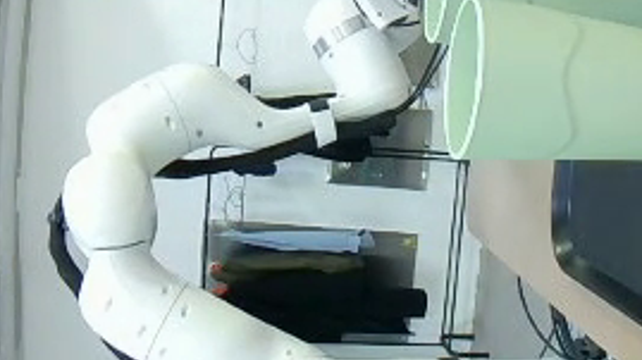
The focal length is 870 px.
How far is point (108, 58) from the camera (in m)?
4.11
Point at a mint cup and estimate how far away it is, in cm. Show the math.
Location: (545, 84)
Edges: (599, 157), (601, 19)
Size in pixels = √((601 − 599)² + (157 − 19)²) = 138 px
Real size ≈ 7.2 cm
Distance = focal length × real size / size in pixels = 870 × 7.2 / 138 = 45.4 cm
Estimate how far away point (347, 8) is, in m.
1.08
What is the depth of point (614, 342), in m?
0.61
